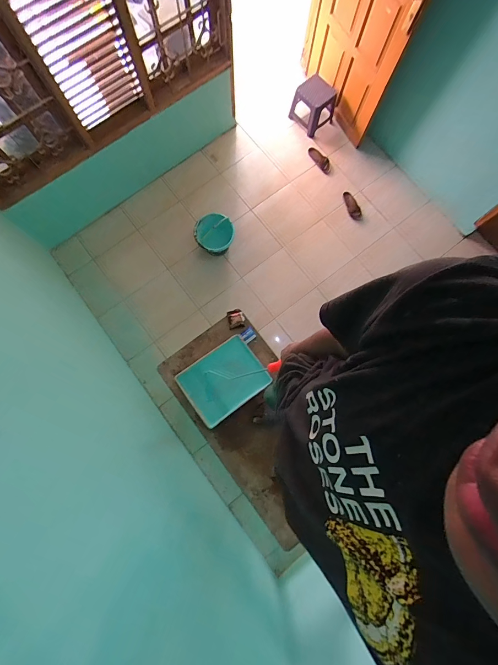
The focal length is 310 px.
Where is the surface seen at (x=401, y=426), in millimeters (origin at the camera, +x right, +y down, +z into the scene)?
(180, 111, 369)

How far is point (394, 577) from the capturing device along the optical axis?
0.842 feet

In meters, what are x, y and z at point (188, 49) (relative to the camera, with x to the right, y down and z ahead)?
(-0.401, -1.859, 2.069)

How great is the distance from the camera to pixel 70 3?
1.844 m

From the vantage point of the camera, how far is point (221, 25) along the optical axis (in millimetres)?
2013

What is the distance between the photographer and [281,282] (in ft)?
7.934

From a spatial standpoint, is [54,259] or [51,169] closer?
[51,169]

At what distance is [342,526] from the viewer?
322mm

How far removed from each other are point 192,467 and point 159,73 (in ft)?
8.391

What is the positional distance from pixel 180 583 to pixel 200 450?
35.18 inches

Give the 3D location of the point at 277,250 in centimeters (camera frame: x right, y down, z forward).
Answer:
(22.1, -62.9, 241.0)

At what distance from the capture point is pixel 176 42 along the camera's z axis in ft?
6.497

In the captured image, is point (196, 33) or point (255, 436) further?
point (196, 33)

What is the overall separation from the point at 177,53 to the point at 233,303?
5.445 ft

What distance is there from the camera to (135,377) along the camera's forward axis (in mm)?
2177

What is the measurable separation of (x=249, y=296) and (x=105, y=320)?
1056mm

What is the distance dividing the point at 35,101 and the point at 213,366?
167.8 cm

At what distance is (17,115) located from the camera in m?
1.698

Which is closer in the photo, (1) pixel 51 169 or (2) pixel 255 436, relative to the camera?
(2) pixel 255 436

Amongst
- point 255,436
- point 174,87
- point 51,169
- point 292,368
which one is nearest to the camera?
point 292,368

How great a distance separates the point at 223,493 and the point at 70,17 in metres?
3.141

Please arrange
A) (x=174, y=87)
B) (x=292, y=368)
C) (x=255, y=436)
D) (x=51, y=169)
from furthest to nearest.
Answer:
(x=174, y=87)
(x=51, y=169)
(x=255, y=436)
(x=292, y=368)

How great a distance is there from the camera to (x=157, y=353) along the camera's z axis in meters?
2.284
